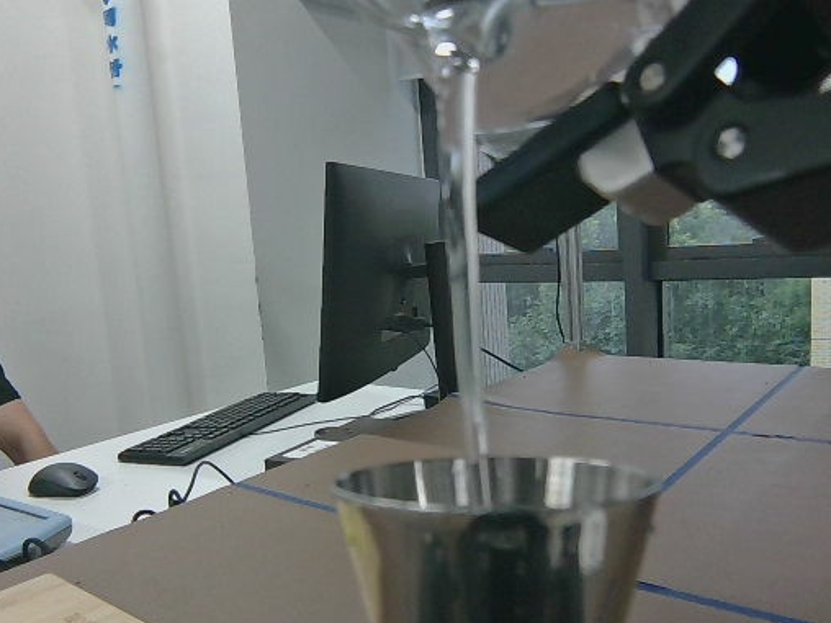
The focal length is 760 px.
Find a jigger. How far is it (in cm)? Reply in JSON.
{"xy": [491, 587], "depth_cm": 18.4}
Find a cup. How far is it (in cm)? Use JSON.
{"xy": [524, 31], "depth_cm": 15.0}
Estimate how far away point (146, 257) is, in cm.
253.1
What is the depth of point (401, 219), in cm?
121.0
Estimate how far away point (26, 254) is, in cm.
253.0
